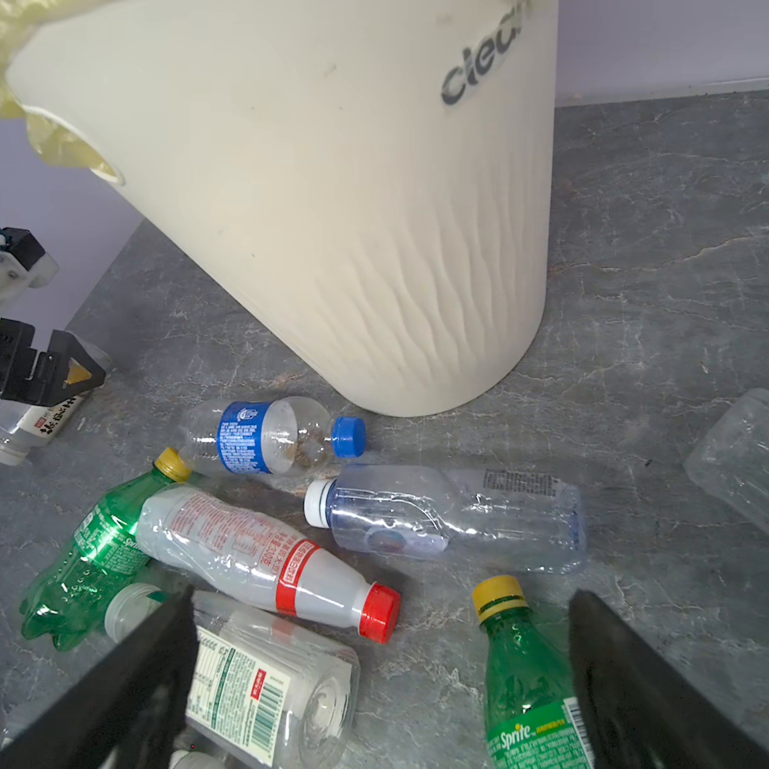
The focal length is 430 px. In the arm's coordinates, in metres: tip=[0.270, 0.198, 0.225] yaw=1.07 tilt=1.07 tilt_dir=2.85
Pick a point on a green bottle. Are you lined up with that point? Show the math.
Green bottle: pixel (525, 665)
Where the gripper would land if lowered vertically: (495, 644)
Offset right in the picture: about 0.015 m
Offset up in the picture: about -0.009 m
Picture right, in the arm's axes = (cos(yaw), sin(yaw)) = (cos(1.07), sin(1.07)) = (0.480, 0.877)
Picture up, in the arm's axes = (-sin(yaw), cos(yaw)) = (-0.877, 0.480)
Move = offset right * picture right + offset up * picture up = 0.015 * (0.480, 0.877) + (-0.009) * (-0.877, 0.480) = (0.015, 0.009) m
New position = tip + move = (0.270, 0.198) + (0.015, 0.009) = (0.285, 0.207) m
Distance to move = sqrt(0.015^2 + 0.009^2) = 0.017 m
Lined up (within 0.02 m)? 0.017 < 0.02, so yes
